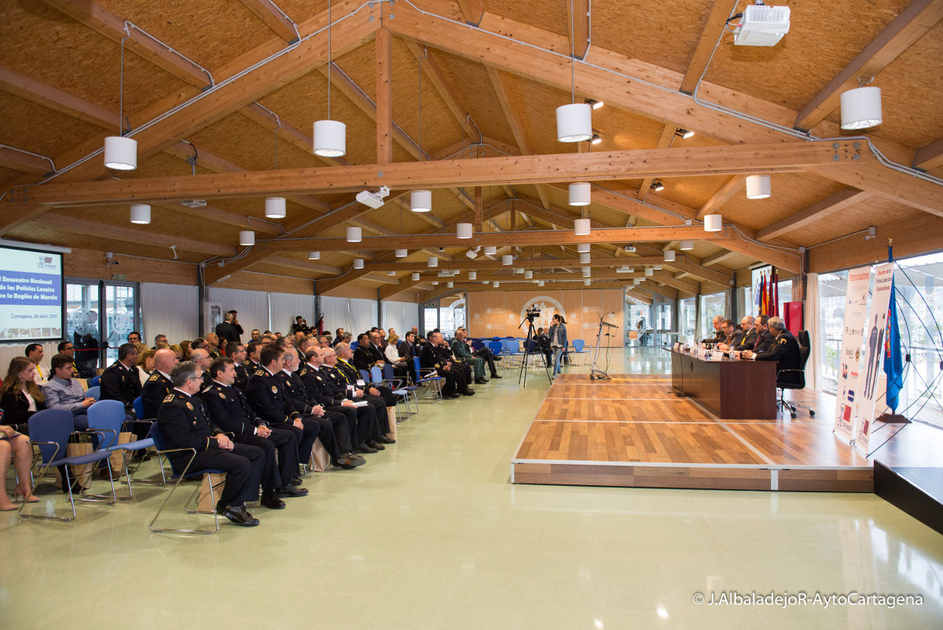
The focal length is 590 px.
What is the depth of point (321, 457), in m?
5.477
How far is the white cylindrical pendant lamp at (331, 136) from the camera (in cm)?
513.7
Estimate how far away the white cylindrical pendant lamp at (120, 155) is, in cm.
516.4
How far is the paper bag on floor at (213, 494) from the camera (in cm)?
428.9
